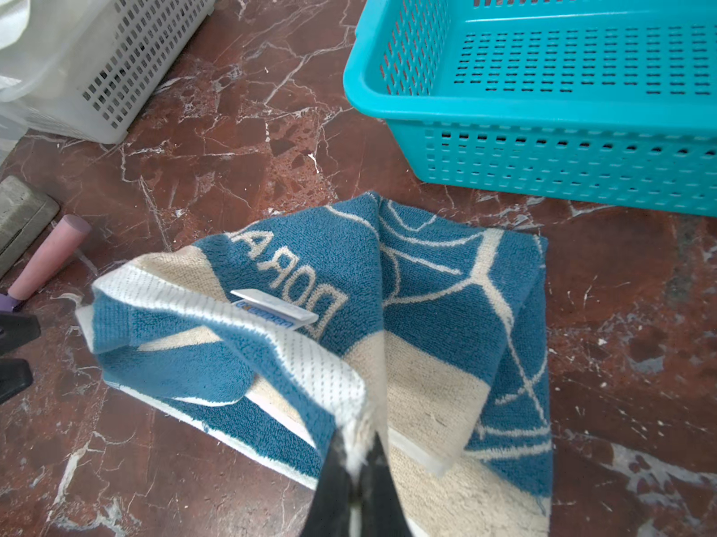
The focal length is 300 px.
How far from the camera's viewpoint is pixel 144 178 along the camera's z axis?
0.354 m

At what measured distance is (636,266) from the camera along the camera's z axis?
208 mm

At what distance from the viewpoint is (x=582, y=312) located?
20.5 cm

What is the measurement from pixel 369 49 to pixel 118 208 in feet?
1.087

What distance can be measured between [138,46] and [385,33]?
1.160 ft

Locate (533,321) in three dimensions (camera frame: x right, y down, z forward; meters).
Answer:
(0.114, 0.033, 0.200)

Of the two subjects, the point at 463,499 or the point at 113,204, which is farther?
the point at 113,204

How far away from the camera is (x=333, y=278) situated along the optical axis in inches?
7.14

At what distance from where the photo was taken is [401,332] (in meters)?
0.209

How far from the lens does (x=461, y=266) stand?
22.0 cm

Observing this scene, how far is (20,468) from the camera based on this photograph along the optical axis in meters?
0.249

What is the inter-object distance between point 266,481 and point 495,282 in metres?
0.203

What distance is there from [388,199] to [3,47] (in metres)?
0.367

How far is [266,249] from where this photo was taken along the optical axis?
0.654ft

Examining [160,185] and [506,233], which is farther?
[160,185]

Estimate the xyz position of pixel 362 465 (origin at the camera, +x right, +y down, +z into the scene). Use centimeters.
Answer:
(0.1, 4.7, 7.8)

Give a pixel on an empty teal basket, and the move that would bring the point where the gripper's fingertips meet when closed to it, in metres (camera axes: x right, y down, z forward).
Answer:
(584,171), offset (0.144, -0.107, 0.098)
